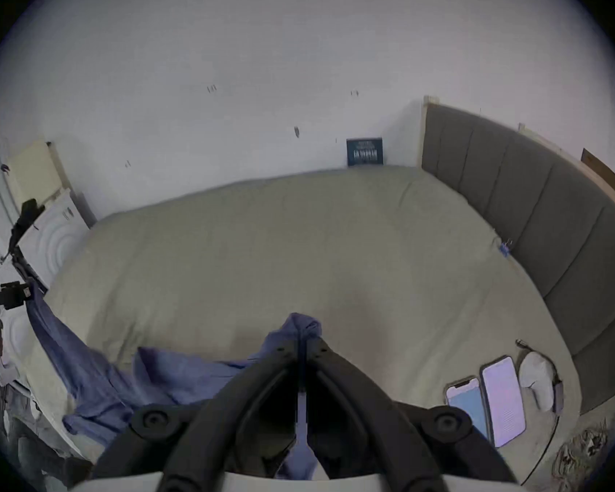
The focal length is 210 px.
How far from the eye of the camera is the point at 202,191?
946 mm

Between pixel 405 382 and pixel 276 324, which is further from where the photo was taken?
pixel 276 324

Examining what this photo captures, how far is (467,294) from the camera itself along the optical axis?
34.5 centimetres

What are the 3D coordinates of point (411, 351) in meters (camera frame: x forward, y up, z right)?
(0.299, -0.183, 0.181)

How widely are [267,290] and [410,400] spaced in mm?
351

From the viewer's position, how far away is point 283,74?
0.66 meters

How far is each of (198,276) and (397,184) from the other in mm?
752

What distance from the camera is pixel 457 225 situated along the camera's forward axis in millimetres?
489

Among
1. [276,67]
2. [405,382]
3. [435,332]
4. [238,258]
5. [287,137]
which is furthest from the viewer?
[287,137]

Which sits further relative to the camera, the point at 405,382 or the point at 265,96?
the point at 265,96

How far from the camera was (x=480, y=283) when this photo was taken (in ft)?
1.15

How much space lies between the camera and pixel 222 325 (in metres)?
0.38

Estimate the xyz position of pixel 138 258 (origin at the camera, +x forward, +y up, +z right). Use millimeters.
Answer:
(571, -43, -597)

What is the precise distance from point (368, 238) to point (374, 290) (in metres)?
0.16

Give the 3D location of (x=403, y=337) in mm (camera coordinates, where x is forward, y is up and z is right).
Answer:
(322, -163, 173)

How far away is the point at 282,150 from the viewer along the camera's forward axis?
35.06 inches

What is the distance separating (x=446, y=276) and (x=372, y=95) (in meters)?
0.81

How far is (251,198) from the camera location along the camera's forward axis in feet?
2.56

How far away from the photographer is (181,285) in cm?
46.4

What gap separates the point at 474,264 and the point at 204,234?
78.4 cm

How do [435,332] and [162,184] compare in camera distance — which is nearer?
[435,332]

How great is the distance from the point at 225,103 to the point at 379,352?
102.9cm

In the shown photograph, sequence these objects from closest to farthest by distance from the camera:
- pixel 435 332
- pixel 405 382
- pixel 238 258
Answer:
pixel 405 382 < pixel 435 332 < pixel 238 258
